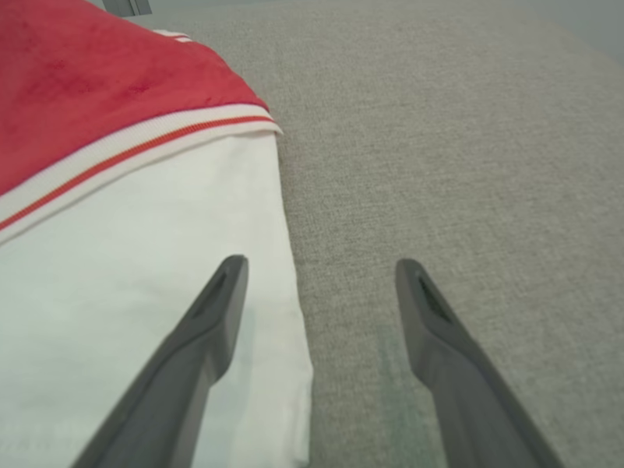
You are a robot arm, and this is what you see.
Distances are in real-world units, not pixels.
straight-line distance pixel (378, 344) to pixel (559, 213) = 9.7 cm.
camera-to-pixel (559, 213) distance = 15.1 cm.
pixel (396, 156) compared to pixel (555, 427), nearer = Pixel (555, 427).
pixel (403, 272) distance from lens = 9.9 cm.
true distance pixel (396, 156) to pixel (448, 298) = 7.4 cm.
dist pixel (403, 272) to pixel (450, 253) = 4.8 cm.
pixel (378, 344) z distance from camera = 11.8 cm.
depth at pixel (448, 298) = 12.8 cm.
